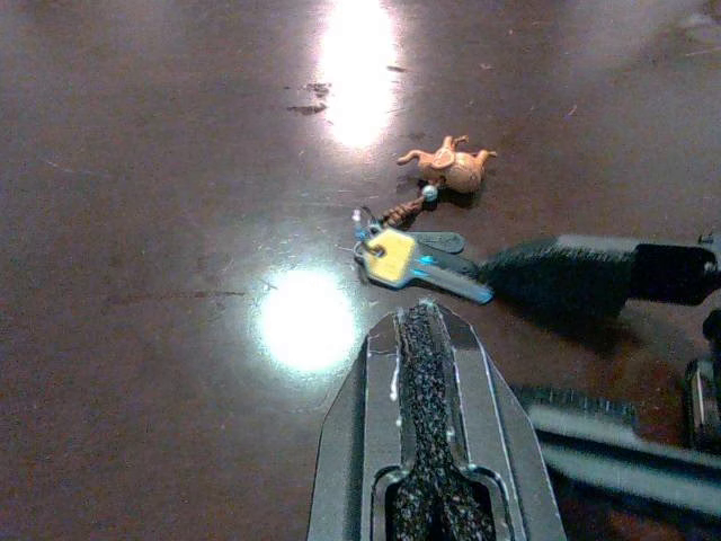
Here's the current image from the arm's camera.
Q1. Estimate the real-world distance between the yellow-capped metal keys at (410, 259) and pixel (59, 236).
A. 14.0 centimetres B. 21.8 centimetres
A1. A

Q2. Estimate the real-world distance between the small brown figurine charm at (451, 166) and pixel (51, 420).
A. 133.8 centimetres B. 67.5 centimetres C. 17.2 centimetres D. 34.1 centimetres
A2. C

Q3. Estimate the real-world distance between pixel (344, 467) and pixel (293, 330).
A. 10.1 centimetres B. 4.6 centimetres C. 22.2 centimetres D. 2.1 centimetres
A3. A

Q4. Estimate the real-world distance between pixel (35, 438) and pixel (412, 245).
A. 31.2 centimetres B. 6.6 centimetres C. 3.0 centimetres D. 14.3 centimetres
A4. D

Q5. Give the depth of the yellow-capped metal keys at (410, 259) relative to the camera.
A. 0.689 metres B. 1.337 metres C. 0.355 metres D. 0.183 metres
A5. D

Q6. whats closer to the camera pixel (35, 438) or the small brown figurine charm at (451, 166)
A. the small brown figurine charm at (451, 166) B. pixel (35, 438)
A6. B

